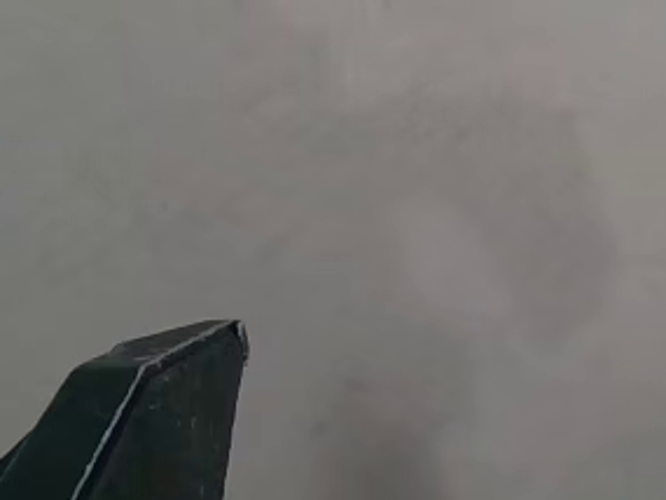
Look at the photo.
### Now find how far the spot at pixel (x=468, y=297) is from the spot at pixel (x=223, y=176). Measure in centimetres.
4.5 centimetres.

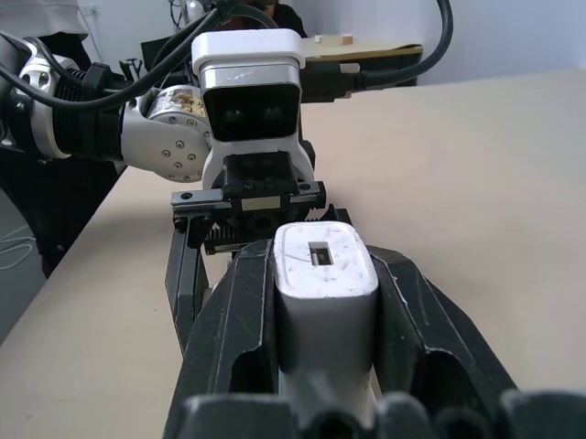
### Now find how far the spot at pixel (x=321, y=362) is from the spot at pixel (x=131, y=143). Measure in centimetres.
22.1 centimetres.

